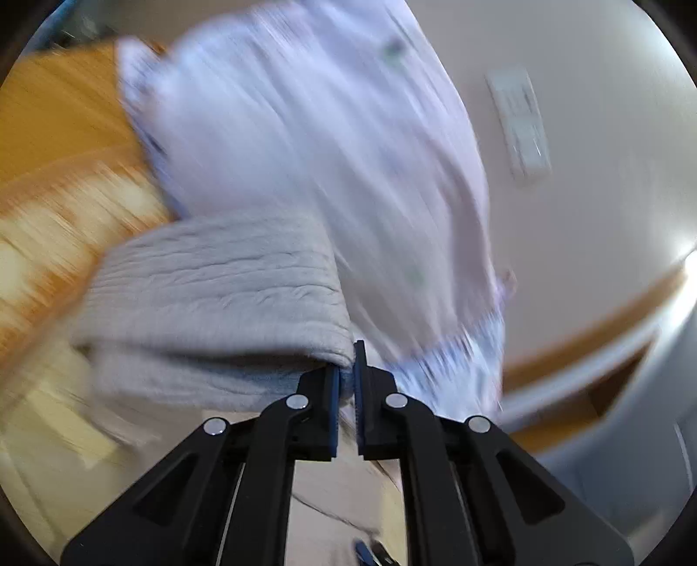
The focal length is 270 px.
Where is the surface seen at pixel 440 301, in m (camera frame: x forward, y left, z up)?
(0.347, -0.126, -0.023)

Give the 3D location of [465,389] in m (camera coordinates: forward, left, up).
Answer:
(0.488, -0.246, -0.219)

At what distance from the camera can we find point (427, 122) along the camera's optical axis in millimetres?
215

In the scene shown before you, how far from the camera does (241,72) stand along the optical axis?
0.571 ft

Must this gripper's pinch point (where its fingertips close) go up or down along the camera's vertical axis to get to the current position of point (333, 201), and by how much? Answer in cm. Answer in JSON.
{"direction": "up", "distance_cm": 10.8}

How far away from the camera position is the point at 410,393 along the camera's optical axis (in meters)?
0.443

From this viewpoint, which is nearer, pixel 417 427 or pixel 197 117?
pixel 417 427

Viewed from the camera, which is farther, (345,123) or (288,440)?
(345,123)

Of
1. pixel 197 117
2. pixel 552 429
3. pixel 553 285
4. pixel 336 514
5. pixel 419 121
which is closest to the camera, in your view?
pixel 197 117

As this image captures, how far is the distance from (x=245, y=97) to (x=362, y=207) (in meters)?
0.151

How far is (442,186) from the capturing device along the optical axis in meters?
0.247

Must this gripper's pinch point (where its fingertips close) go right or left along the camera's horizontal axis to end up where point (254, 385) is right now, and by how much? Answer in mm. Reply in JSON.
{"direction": "left", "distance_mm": 40}

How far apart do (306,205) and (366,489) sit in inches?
20.29

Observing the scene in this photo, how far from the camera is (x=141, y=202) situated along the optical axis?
0.190 m

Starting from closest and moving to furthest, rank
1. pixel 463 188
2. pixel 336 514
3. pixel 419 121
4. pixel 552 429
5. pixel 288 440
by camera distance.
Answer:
pixel 288 440
pixel 419 121
pixel 463 188
pixel 336 514
pixel 552 429

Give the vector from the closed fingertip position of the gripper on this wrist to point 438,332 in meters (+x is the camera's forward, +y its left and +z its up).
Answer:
(0.262, -0.140, -0.039)

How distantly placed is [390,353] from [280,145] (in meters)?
0.332

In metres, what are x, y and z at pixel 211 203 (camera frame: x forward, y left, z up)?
(0.219, 0.127, 0.076)

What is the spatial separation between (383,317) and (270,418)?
278 mm

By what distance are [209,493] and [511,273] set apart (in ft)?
1.804

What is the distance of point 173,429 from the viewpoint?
6.10 inches

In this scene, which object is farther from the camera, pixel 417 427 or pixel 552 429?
pixel 552 429

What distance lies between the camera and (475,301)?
0.378 m

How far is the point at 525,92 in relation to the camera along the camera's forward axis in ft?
0.885

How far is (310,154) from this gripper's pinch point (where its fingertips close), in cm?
16.9

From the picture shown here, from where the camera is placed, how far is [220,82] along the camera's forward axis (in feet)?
0.569

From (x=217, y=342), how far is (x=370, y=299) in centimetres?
22.7
